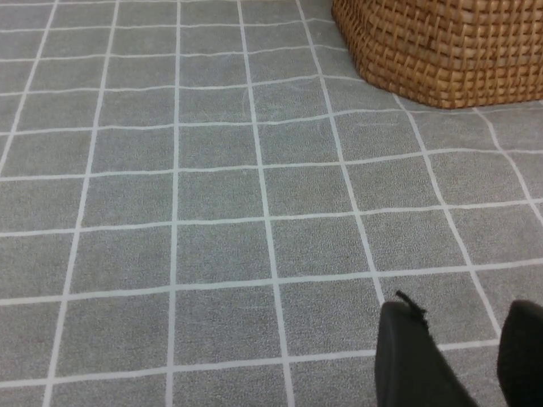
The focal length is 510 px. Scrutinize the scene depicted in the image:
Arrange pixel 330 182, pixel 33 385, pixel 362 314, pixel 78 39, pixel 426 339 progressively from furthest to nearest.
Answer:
pixel 78 39 → pixel 330 182 → pixel 362 314 → pixel 33 385 → pixel 426 339

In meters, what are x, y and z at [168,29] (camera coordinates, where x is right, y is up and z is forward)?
(-0.080, 0.135, 0.397)

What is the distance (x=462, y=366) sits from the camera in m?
0.22

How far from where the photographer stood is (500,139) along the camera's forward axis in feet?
1.07

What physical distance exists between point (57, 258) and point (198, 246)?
6.9cm

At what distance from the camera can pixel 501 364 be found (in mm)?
118

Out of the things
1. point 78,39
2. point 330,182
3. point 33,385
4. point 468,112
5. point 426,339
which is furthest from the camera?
point 78,39

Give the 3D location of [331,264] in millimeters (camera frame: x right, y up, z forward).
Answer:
(30, -31, 256)

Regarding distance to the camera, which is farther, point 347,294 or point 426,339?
point 347,294

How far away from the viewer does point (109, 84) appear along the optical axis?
0.35 metres

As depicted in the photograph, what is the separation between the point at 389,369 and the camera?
94 millimetres

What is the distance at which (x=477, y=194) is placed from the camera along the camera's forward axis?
0.961 ft

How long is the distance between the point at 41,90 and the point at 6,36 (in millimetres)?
78

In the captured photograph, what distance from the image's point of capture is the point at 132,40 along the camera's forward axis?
38.5 cm

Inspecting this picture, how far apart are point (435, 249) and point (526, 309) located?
15.9 centimetres

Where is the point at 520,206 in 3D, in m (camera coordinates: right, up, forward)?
(0.138, -0.001, 0.288)

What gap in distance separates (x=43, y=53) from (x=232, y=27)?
14.2 centimetres

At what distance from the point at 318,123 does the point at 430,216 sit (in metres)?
0.09

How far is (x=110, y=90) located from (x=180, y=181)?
100 mm

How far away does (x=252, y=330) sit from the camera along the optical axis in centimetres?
23.0

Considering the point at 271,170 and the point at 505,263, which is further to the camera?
the point at 271,170

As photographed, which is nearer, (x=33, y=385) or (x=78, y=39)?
(x=33, y=385)

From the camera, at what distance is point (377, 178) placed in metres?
0.30
